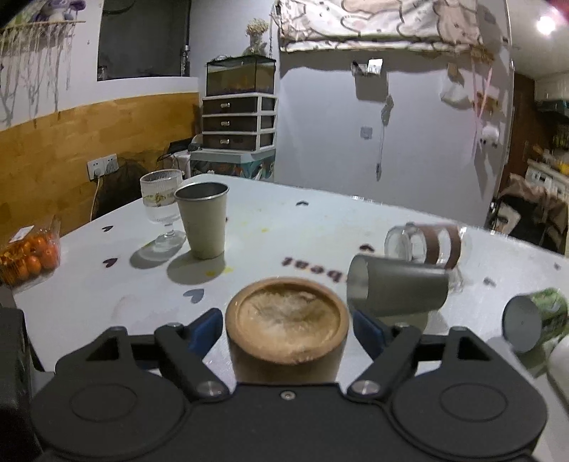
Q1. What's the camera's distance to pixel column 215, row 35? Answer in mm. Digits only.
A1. 1102

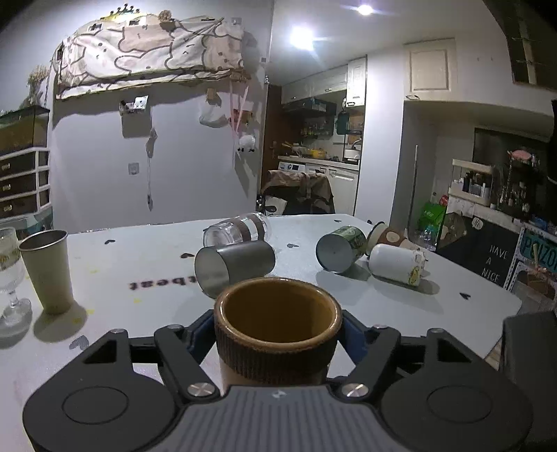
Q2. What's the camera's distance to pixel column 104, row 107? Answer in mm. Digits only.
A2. 843

